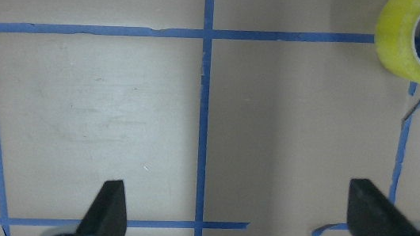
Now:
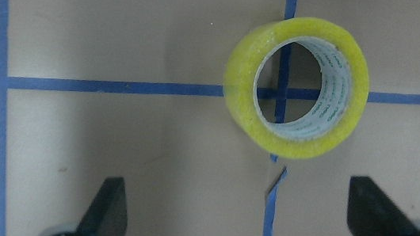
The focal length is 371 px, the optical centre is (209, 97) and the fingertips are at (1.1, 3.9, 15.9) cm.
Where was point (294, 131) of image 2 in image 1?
out of view
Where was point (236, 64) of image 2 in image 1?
[396, 16]
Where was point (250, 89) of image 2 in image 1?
[410, 35]
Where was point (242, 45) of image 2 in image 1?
[398, 0]
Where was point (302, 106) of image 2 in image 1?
out of view
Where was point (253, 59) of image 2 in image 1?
[414, 10]
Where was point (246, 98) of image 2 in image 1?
[407, 42]
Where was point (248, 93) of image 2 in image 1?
[408, 38]
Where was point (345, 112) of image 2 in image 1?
out of view
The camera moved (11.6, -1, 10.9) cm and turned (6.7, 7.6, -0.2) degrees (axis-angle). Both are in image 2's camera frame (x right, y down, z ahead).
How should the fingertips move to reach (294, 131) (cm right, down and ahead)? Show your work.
Same point in image 1: out of view, so can't triangulate
Depth ≈ 31.8 cm
Right of the camera = (x − centre x) × depth / focal length = (294 − 209) × 31.8 / 371 = 7.3 cm
Down from the camera = (y − centre y) × depth / focal length = (131 − 97) × 31.8 / 371 = 2.9 cm
From the fingertips = (right, down, depth) − fingertips = (7.3, 2.9, 31.8) − (1.1, 3.9, 15.9) = (6.2, -1.0, 15.9) cm
Between the fingers? no
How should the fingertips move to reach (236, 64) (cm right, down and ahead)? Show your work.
Same point in image 1: (396, 16)
Lens distortion: small
Corrected for the turn = (396, 16) rotated by (-6.7, -7.6, 0.2) degrees = (335, 64)
Disparity in x = 335 − 236 = 99 px
Pixels from centre = 335 − 209 = 126 px
Depth = (focal length × move right − pixels from centre × move ahead) / disparity = (371 × 11.6 − 126 × 10.9) / 99 = (4303.6 − 1373.4) / 99 = 2930.2 / 99 = 29.6 cm
Right of the camera = (x − centre x) × depth / focal length = (236 − 209) × 29.6 / 371 = 2.2 cm
Down from the camera = (y − centre y) × depth / focal length = (64 − 97) × 29.6 / 371 = -2.6 cm
From the fingertips = (right, down, depth) − fingertips = (2.2, -2.6, 29.6) − (1.1, 3.9, 15.9) = (1.1, -6.5, 13.7) cm
Between the fingers? no
